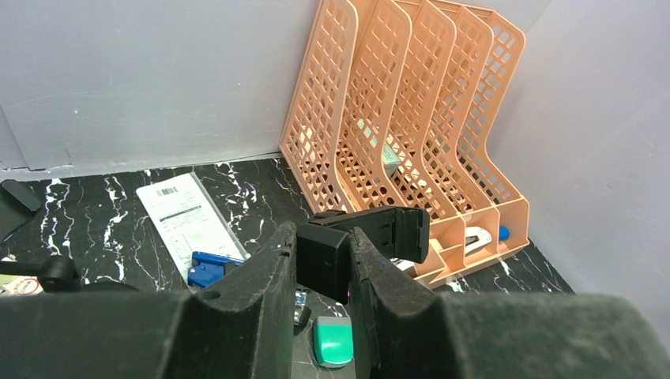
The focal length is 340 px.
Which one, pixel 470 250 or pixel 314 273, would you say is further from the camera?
pixel 470 250

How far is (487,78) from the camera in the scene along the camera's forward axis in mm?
590

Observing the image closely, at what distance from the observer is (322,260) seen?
0.397 ft

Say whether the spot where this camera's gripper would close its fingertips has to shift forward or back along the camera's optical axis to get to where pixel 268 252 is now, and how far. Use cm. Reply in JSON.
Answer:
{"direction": "back", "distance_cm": 4.0}

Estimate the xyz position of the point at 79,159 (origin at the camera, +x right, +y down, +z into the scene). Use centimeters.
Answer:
(-32.5, -4.3, 44.1)

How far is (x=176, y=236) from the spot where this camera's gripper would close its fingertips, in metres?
0.34

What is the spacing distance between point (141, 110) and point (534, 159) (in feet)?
2.21

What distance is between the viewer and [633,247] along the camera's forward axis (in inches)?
21.14

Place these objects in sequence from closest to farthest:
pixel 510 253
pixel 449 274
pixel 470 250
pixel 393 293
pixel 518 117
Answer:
pixel 393 293, pixel 449 274, pixel 470 250, pixel 510 253, pixel 518 117

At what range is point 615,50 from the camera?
52.8 centimetres

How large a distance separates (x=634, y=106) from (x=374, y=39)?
0.42 meters

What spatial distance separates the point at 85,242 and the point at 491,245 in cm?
55.9

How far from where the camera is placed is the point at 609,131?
0.55 meters

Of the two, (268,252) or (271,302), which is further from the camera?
(268,252)

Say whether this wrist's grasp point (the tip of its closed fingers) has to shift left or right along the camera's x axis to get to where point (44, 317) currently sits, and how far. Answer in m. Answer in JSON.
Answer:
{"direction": "left", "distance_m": 0.025}

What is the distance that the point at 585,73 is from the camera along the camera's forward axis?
56.6 centimetres

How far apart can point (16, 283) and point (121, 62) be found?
24.5 centimetres

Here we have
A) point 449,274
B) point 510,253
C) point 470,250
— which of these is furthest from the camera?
point 510,253

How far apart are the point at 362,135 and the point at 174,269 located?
0.32 m

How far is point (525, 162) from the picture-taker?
2.200 ft

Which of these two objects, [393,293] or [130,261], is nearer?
[393,293]

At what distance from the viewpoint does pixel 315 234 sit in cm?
12.5

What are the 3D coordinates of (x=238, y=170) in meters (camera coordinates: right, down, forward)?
(-0.142, -0.035, 0.534)

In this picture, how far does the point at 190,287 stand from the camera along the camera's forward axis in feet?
1.29

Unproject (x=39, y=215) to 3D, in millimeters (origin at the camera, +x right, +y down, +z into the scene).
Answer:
(-338, 27, 395)

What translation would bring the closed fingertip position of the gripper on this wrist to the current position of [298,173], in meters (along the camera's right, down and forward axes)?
(-0.047, -0.049, 0.404)

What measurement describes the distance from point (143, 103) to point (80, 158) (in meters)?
0.12
